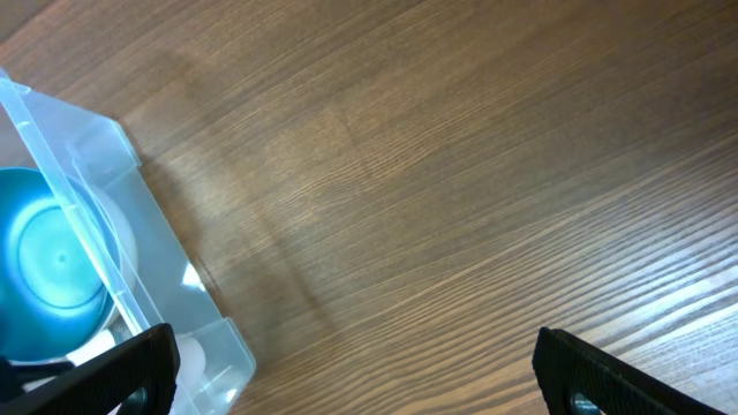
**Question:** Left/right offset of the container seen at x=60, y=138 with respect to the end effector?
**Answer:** 27 cm to the left

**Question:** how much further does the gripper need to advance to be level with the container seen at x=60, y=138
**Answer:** ~24 cm

